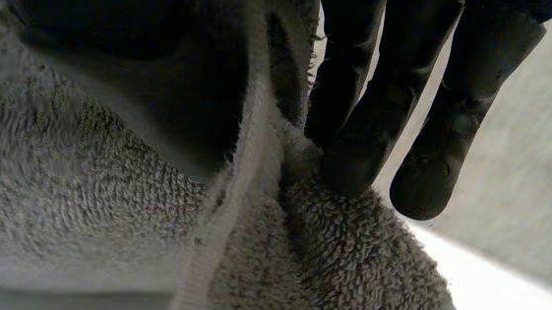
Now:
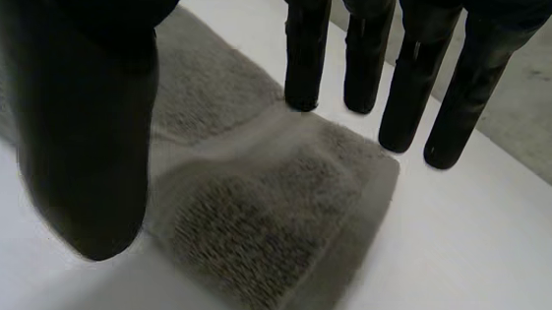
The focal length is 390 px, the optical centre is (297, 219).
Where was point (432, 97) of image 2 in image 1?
[490, 262]
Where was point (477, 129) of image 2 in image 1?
[548, 286]
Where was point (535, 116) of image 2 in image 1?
out of view
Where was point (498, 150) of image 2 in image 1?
out of view
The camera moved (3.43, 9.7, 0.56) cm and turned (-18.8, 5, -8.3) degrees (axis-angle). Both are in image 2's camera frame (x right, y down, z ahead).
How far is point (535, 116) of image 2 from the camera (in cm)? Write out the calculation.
In image 1: out of view, so can't triangulate
Depth ~ 57.2 cm
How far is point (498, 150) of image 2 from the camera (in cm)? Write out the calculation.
In image 1: out of view, so can't triangulate
Depth ~ 58.9 cm
